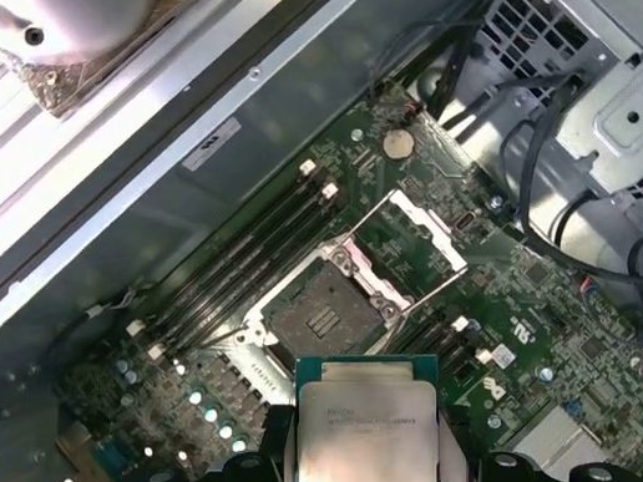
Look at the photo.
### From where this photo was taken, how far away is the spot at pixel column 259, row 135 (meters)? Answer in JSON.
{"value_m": 0.252}

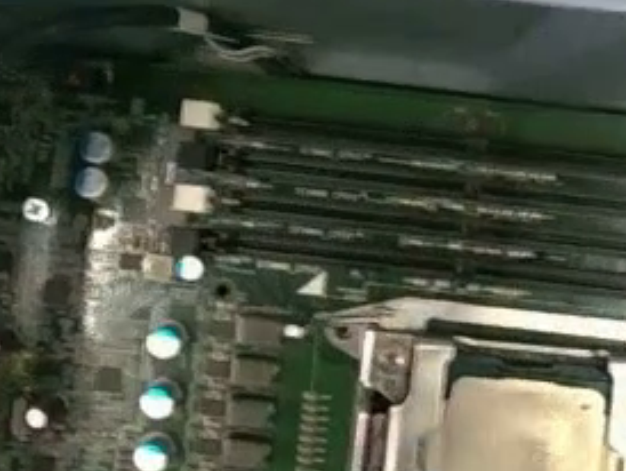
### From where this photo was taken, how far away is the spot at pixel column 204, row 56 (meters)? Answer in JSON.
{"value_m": 0.219}

